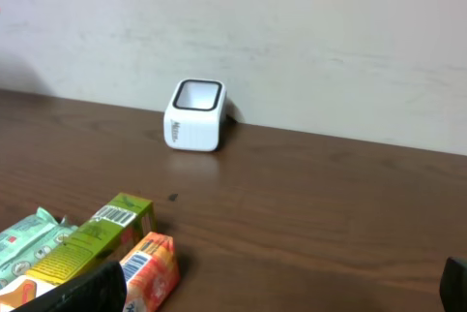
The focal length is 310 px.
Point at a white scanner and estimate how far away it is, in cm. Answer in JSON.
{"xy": [194, 116], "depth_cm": 48.4}
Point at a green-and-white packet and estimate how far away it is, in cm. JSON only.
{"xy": [15, 248], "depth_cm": 26.5}
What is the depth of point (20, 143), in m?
0.491
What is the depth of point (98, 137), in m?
0.530
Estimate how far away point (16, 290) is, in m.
0.207
